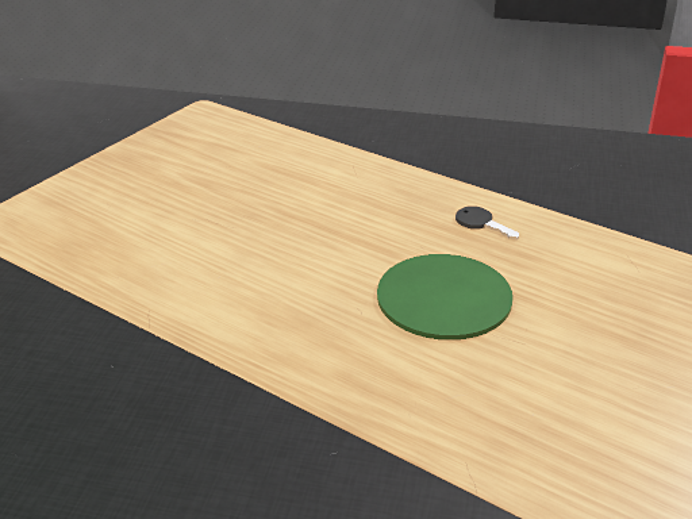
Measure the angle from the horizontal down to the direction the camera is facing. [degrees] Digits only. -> 35
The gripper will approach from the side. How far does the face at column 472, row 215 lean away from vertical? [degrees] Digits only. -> 89
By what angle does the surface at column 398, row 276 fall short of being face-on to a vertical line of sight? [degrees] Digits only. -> 0
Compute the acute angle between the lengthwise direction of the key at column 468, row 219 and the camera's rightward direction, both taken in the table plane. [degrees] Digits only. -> 44
